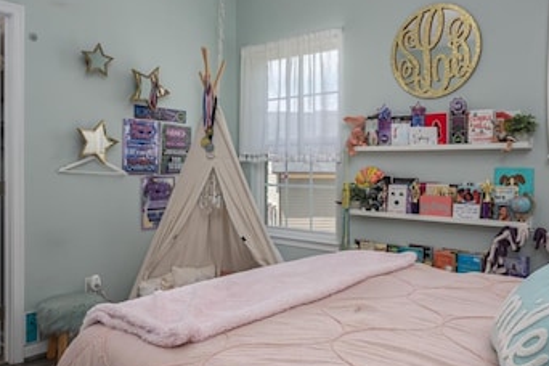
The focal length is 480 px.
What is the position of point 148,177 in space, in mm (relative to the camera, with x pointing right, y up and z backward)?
(-979, 48, -3779)

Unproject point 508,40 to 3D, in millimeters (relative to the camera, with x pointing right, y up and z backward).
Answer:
(1411, 859, -2813)

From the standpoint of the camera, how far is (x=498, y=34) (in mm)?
2848

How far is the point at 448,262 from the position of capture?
3.02 meters

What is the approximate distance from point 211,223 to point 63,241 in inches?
39.3

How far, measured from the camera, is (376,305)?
175 cm

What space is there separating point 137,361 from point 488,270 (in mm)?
2160

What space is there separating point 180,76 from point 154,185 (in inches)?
36.8

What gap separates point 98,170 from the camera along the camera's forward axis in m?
3.47

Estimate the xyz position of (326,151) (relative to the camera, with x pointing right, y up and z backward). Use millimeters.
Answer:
(412, 248, -3725)

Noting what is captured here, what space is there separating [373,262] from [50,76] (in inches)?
95.3

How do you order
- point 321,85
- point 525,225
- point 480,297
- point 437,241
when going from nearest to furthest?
point 480,297 < point 525,225 < point 437,241 < point 321,85

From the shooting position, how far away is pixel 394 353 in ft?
4.27

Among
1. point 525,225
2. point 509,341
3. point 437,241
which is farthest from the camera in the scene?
point 437,241

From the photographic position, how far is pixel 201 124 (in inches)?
127

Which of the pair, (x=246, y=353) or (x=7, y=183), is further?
(x=7, y=183)

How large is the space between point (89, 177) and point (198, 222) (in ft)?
2.82

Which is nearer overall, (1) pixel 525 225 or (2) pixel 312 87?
(1) pixel 525 225

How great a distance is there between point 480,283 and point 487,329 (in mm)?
618

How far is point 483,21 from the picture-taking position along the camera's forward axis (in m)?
2.90

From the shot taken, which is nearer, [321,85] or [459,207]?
[459,207]

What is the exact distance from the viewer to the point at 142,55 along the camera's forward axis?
3.72 metres

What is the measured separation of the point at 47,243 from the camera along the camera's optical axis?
3.24 metres
